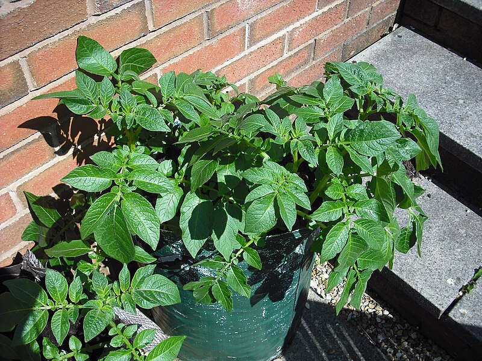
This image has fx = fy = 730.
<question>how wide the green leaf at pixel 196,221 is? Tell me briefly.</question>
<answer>The green leaf at pixel 196,221 is approximately 0.06m in width.</answer>
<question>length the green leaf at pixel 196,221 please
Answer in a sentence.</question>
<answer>Along its longest axis, the green leaf at pixel 196,221 measures 0.11m.</answer>
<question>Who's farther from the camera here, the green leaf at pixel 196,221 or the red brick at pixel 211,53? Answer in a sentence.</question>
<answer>Of the green leaf at pixel 196,221 and the red brick at pixel 211,53, the more remote from the camera is the red brick.</answer>
